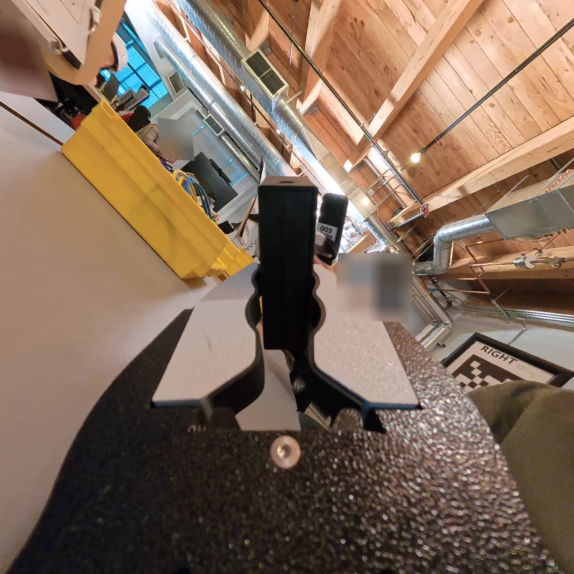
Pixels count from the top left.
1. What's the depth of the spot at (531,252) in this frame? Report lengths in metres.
2.202m
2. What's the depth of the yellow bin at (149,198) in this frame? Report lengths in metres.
0.379m
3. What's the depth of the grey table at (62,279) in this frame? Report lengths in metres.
0.169m
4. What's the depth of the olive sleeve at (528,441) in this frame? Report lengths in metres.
0.276m
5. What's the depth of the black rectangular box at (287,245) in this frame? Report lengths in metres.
0.104m
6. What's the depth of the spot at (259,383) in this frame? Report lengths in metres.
0.073m
